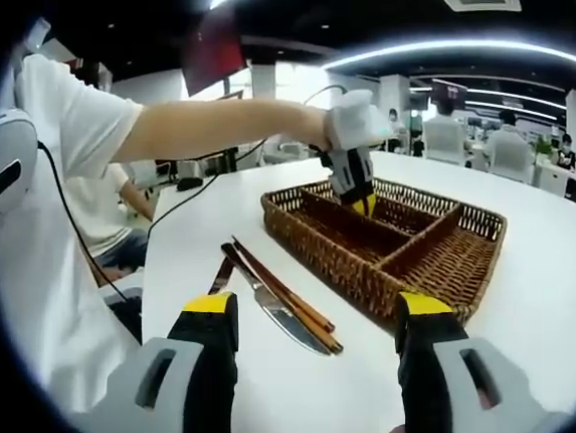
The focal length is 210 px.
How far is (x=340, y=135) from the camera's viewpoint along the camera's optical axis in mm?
249

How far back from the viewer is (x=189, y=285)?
23.8 centimetres

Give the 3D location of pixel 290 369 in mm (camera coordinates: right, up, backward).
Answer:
(-2, -121, -137)

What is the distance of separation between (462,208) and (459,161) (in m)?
1.817

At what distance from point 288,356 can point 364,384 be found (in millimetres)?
65

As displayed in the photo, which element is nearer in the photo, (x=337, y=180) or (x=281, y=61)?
(x=337, y=180)

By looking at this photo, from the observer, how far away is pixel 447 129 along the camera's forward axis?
142.4cm

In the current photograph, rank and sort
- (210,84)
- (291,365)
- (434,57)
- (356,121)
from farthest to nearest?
(434,57) → (210,84) → (356,121) → (291,365)

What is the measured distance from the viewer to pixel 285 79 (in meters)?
3.695

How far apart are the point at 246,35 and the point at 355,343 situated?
401.5 cm

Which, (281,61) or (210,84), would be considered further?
(281,61)

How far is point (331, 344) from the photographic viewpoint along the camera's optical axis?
14.9 cm

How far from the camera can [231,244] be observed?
0.320m

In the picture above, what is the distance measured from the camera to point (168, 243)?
13.34 inches

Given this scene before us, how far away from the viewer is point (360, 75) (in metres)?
4.220

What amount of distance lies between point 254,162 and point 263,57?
2.673 meters

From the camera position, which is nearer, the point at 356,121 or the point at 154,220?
the point at 356,121

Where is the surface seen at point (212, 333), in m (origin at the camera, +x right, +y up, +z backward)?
(-0.033, -0.049, -0.076)

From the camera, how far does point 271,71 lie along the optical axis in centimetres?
353.4

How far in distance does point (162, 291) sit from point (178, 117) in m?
0.231

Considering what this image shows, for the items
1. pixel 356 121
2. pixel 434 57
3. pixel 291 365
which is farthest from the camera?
pixel 434 57

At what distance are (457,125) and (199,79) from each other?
2.026 m

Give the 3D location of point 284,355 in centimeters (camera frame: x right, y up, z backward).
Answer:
(-0.6, -11.5, -14.9)
